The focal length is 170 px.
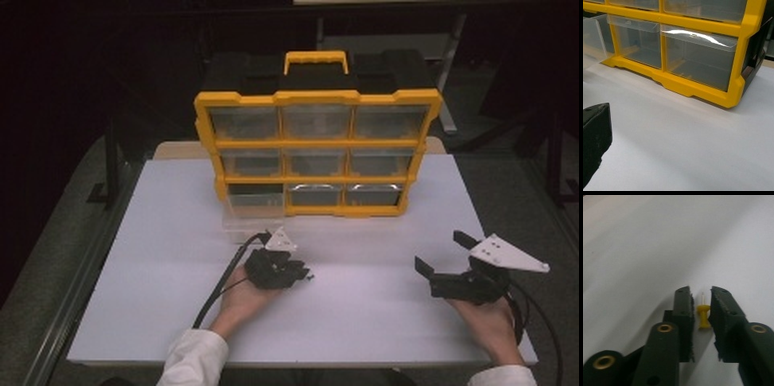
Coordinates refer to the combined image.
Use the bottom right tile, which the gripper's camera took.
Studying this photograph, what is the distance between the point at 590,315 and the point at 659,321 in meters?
0.044

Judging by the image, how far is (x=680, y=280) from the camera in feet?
0.416

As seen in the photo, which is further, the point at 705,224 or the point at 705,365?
the point at 705,224

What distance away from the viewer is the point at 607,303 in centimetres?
11.6

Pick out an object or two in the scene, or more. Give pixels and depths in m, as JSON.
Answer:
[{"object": "yellow pushpin", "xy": [702, 314], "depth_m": 0.097}]

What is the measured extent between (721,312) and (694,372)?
0.045 metres

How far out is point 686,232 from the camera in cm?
14.9

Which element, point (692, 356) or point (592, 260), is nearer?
point (692, 356)

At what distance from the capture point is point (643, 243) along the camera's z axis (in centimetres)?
14.1

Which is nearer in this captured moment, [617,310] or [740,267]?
[617,310]

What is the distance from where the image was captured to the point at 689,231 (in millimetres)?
149

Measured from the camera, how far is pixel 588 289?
0.394 feet

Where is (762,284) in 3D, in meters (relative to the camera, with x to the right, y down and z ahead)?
(0.064, -0.005, 0.129)

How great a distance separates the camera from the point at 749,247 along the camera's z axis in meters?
0.144

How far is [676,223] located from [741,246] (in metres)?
0.060

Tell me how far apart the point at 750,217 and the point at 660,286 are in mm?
112

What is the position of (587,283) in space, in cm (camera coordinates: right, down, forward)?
(-6.3, -0.5, 12.2)

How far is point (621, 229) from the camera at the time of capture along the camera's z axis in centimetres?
14.6
